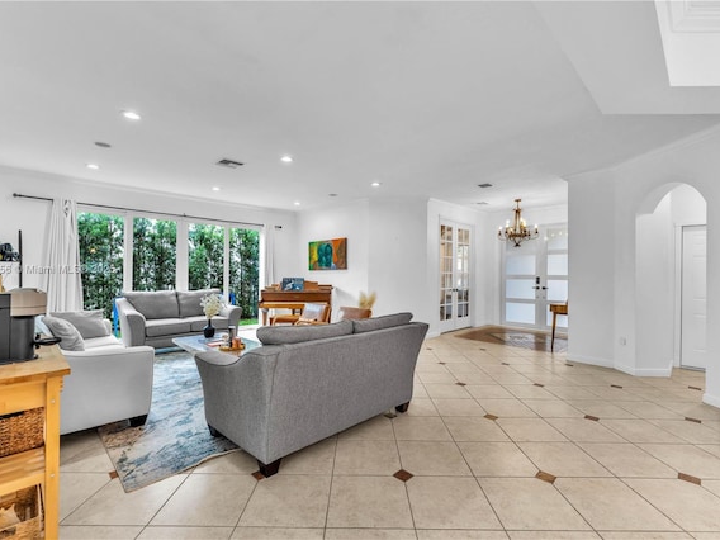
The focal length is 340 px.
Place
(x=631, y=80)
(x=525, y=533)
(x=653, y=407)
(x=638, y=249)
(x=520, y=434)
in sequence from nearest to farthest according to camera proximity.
(x=525, y=533)
(x=631, y=80)
(x=520, y=434)
(x=653, y=407)
(x=638, y=249)

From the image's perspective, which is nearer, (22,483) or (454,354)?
(22,483)

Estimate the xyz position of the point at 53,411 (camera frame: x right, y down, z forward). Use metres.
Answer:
(-1.28, 0.59, 1.43)

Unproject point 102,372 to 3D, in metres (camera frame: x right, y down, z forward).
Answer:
(-1.86, 0.73, 2.47)

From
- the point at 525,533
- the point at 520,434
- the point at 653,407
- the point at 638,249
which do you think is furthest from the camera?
the point at 638,249

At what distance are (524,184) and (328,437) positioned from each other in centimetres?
475

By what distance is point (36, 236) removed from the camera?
16.2 ft

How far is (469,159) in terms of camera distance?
426cm

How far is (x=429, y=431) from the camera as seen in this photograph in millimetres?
2676

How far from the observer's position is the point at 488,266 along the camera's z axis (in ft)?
25.9

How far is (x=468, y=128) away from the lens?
11.0 feet

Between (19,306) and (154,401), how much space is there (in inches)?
81.8

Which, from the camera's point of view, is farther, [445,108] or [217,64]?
[445,108]

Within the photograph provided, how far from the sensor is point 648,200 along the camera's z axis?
409cm

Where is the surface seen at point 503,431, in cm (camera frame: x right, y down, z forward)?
(112, 126, 269)

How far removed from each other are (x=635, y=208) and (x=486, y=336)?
328 centimetres

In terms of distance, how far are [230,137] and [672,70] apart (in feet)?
11.7

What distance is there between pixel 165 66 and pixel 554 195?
20.0 ft

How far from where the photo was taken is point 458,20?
1.91 m

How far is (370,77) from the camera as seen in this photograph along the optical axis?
247cm

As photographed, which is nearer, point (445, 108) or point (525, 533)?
point (525, 533)

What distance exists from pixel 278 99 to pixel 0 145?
3511 millimetres

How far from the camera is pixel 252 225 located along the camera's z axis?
23.8ft
